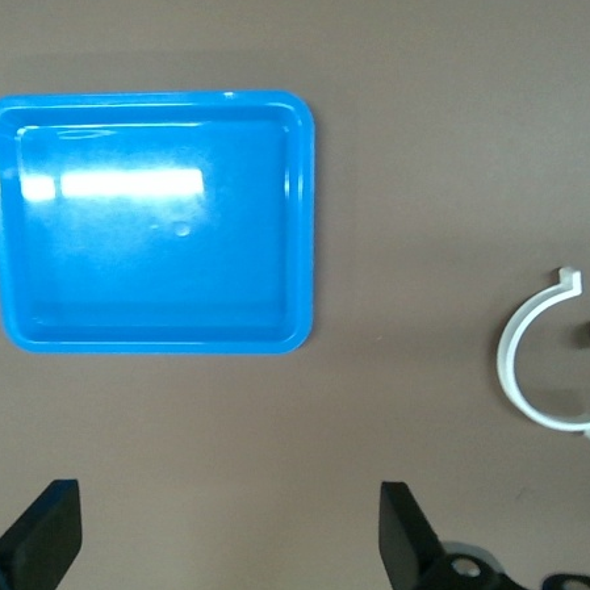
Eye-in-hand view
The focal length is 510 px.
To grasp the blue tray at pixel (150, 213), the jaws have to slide left.
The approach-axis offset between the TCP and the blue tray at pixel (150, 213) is 39.3 cm.
